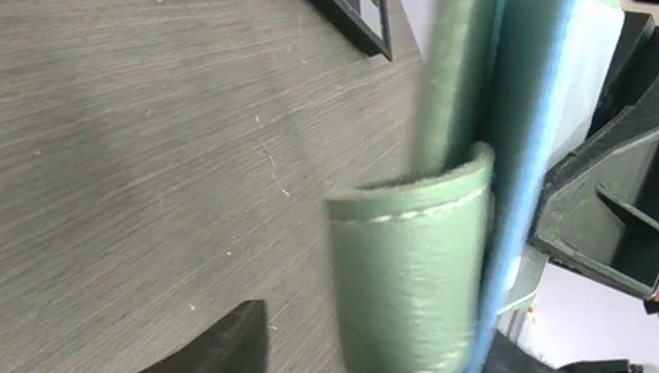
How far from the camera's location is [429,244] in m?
0.079

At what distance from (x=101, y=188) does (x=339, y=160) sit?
22.8 centimetres

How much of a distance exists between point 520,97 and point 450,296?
0.028m

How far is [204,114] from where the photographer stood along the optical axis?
366 mm

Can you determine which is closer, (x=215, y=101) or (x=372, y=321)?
(x=372, y=321)

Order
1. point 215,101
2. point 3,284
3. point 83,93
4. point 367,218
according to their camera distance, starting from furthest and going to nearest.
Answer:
point 215,101, point 83,93, point 3,284, point 367,218

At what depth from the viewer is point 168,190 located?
324 millimetres

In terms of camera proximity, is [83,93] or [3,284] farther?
[83,93]

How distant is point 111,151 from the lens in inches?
11.83

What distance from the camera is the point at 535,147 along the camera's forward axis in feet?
0.264

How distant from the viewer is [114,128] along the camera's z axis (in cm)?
30.7

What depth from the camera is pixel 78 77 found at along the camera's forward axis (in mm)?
299

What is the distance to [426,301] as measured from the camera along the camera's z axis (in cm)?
8.1

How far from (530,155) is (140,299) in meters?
0.243

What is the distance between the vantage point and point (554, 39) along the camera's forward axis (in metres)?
0.076

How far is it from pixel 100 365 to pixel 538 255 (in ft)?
0.609

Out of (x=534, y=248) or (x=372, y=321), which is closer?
(x=372, y=321)

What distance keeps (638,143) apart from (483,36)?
12.7 cm

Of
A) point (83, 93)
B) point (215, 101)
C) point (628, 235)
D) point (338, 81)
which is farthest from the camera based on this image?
point (338, 81)

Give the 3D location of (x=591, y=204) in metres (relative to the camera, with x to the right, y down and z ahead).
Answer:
(0.080, 0.005, 0.183)

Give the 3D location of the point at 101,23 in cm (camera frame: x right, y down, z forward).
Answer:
(-11.3, -8.0, 32.1)

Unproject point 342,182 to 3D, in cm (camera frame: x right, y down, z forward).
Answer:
(1.1, -0.2, 48.1)
